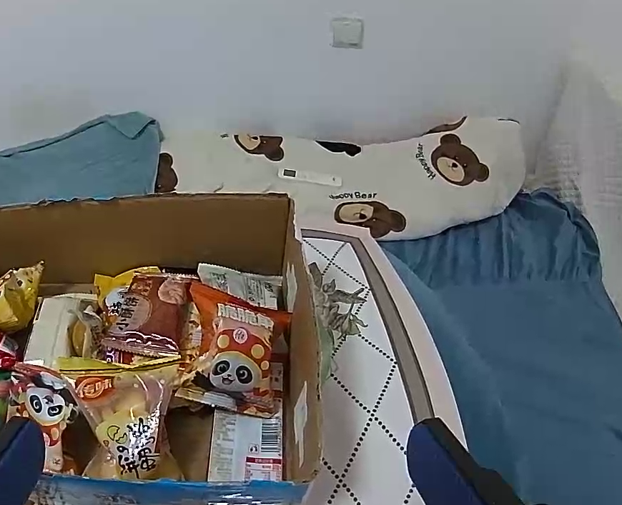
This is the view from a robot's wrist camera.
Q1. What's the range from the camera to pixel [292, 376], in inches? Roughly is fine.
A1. 14in

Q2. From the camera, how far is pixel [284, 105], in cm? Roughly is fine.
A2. 118cm

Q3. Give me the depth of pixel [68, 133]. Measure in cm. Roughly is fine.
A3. 111cm

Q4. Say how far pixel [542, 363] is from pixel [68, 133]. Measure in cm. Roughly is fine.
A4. 135cm

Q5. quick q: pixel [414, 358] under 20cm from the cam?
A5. no

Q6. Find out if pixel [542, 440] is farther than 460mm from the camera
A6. yes

